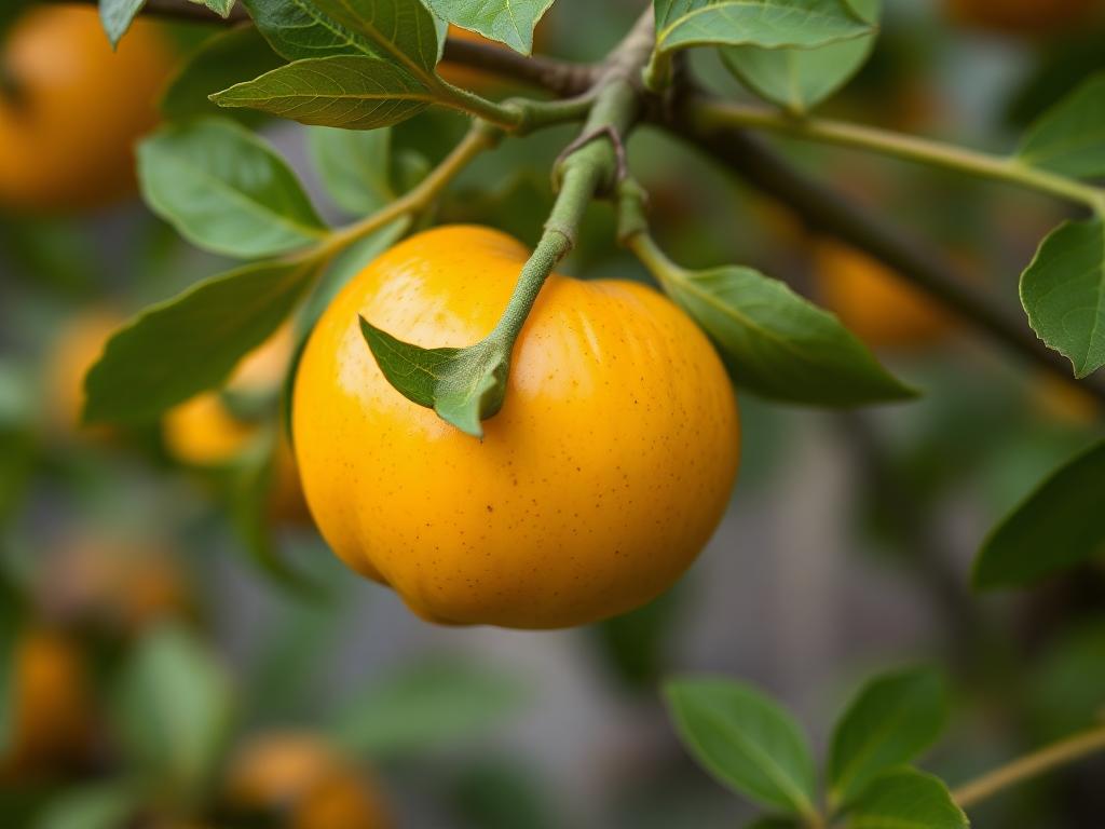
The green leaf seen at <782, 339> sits 32.2 cm from the camera.
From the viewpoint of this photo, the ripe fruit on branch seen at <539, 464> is 29.1 cm away.
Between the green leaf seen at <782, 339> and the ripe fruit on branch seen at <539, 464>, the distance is 5.6 cm.
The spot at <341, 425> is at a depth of 30.3 cm.
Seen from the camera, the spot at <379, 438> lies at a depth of 29.6 cm.
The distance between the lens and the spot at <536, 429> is 29.1 cm.
